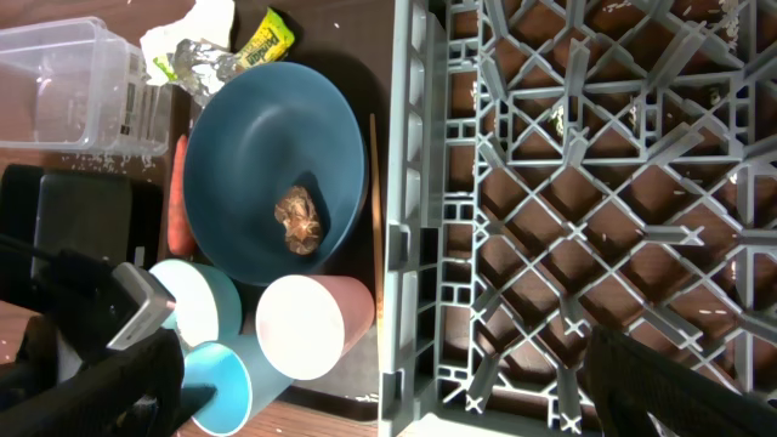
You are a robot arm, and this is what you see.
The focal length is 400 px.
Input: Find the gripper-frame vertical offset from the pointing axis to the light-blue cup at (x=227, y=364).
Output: 19.3 centimeters down
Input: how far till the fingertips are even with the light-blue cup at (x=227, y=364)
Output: around 18.9 centimeters
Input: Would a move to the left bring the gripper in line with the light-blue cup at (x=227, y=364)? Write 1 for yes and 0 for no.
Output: 1
